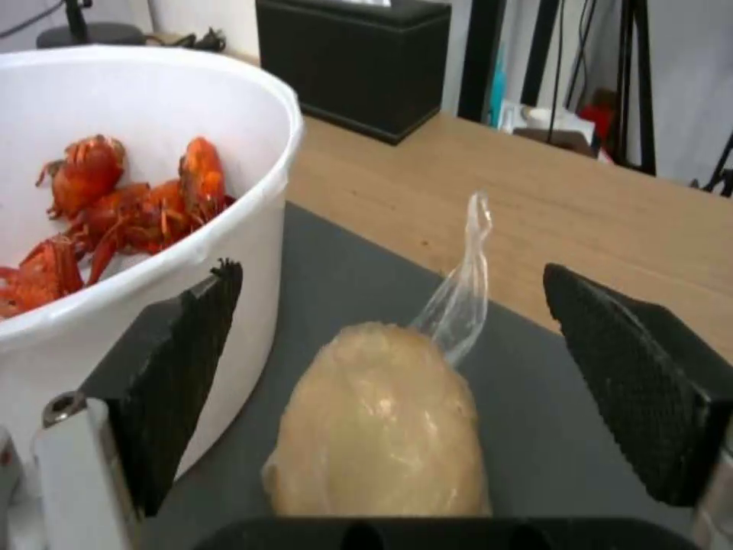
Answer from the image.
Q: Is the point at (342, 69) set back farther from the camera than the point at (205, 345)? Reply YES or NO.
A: YES
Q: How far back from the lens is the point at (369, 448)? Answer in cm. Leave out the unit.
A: 11.4
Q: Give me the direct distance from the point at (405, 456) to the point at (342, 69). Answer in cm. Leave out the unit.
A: 35.8
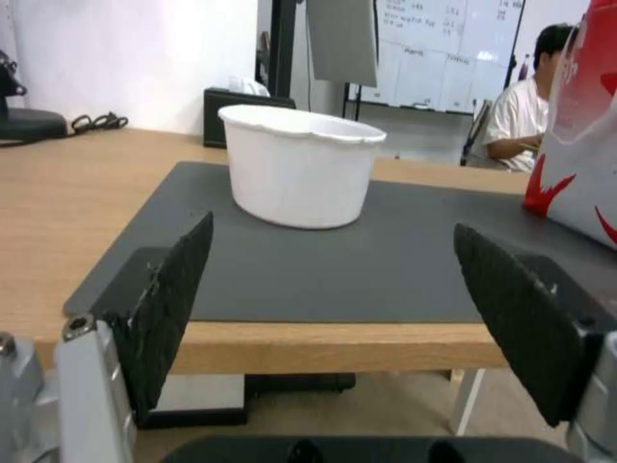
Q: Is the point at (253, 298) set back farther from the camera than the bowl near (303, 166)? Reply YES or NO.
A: NO
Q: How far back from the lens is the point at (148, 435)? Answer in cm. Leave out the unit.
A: 102.7
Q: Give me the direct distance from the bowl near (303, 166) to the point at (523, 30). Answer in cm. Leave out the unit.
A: 360.9
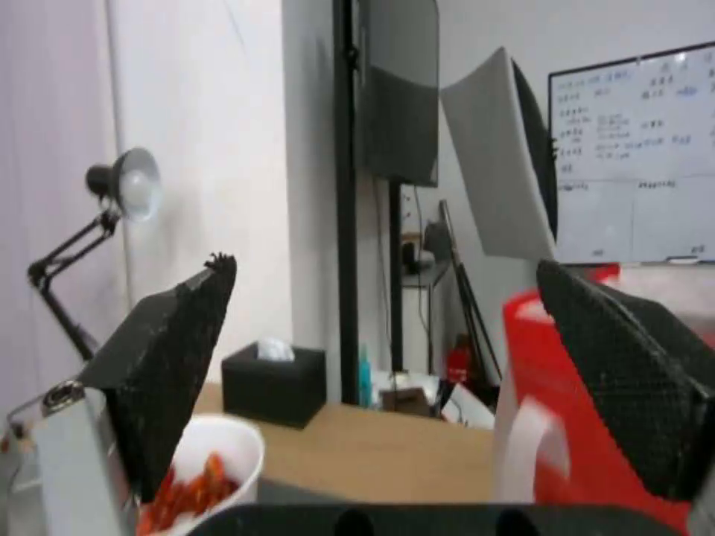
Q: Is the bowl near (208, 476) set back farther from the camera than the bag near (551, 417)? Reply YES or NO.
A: YES
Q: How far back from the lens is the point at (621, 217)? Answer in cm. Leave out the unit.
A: 231.9
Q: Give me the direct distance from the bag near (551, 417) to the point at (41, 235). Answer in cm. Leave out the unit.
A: 142.9
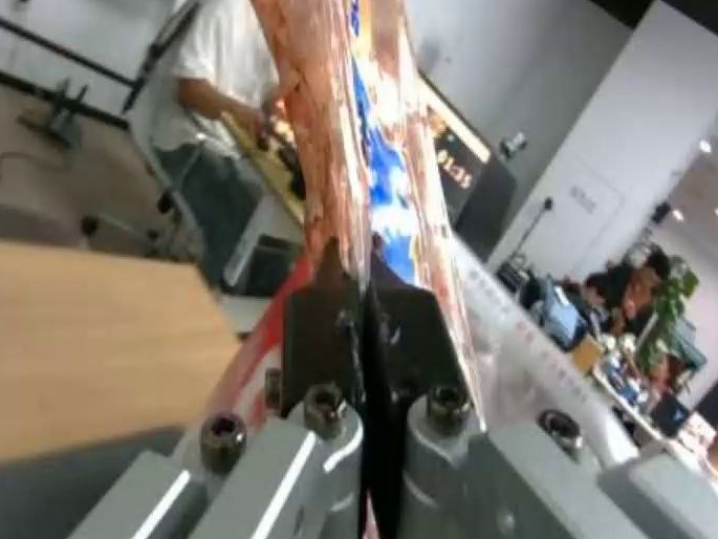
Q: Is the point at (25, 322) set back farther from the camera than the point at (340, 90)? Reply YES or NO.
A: YES
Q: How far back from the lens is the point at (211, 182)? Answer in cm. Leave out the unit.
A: 185.0
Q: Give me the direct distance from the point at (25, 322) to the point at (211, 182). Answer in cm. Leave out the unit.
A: 134.8
